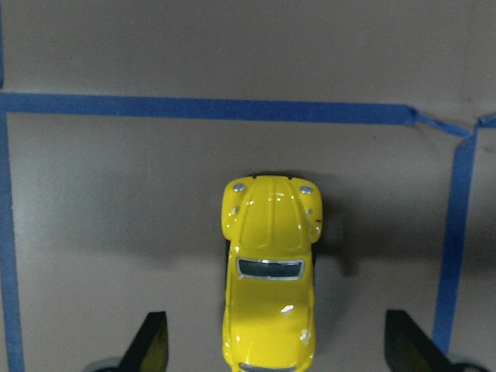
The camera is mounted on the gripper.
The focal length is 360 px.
### State the lateral offset of the yellow beetle car at (269, 272) with respect to the gripper tips. (in centimeters)
Left: 0.4 cm.

### As seen by the hand camera, should the hand move up or down to line up on the yellow beetle car at (269, 272)?
Up.

